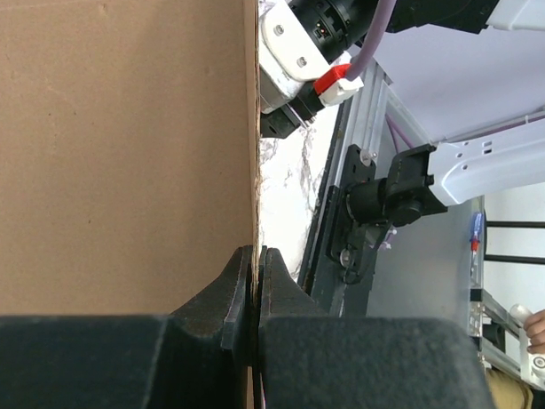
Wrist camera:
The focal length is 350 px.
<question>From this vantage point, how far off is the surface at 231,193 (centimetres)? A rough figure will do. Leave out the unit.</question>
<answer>16</answer>
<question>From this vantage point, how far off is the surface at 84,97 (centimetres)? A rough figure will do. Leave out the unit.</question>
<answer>17</answer>
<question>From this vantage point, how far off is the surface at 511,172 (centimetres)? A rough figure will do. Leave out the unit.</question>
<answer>36</answer>
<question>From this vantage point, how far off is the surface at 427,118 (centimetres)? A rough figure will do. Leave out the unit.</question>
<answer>75</answer>
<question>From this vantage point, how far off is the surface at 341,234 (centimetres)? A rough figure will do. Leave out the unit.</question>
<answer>51</answer>
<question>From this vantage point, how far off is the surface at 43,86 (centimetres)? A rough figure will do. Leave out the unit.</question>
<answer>17</answer>
